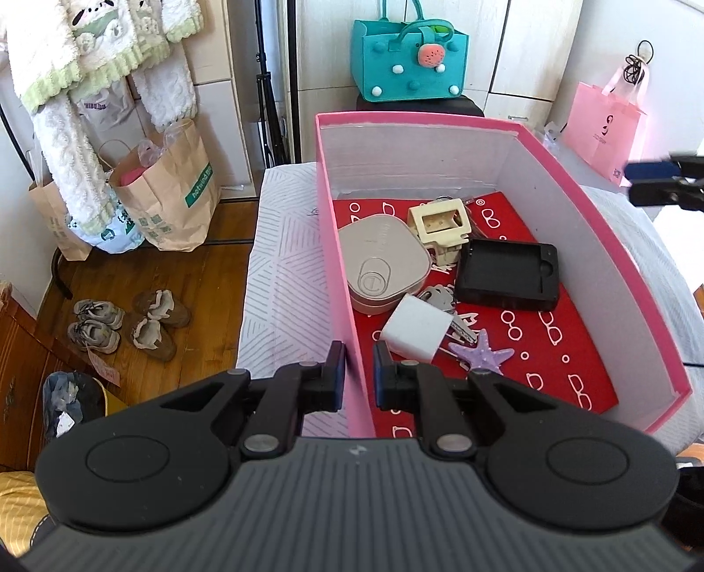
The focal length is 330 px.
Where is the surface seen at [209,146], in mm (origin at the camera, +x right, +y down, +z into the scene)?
(-535, -466, 1079)

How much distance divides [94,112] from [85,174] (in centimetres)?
51.1

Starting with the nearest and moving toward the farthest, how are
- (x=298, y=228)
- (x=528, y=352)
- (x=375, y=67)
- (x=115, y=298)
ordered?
1. (x=528, y=352)
2. (x=298, y=228)
3. (x=375, y=67)
4. (x=115, y=298)

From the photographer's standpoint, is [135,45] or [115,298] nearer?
[135,45]

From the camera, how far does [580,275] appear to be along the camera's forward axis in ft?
0.766

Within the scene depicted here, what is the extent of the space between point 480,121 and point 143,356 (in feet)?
3.559

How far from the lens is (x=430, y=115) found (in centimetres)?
26.9

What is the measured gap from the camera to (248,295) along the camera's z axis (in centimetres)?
27.4

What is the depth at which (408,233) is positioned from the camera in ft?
0.902

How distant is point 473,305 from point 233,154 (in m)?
1.133

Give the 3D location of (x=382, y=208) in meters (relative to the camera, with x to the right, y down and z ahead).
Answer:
(0.028, -0.062, 0.316)

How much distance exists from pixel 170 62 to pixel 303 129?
1.642 feet

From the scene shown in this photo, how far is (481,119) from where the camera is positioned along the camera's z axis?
0.903ft

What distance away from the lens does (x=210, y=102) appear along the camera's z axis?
0.946 m

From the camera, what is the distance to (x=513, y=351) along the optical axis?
22.6cm

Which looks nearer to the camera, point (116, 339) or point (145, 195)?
point (145, 195)

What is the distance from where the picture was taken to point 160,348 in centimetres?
86.3

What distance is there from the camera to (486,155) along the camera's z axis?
0.308 m

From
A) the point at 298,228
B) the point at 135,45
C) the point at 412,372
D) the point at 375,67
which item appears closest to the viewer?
the point at 412,372

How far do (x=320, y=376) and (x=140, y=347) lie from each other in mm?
996

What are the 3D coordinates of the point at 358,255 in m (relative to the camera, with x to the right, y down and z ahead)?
(0.004, -0.013, 0.259)

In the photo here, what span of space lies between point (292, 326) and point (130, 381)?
0.919 metres

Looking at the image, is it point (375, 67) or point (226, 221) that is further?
point (226, 221)
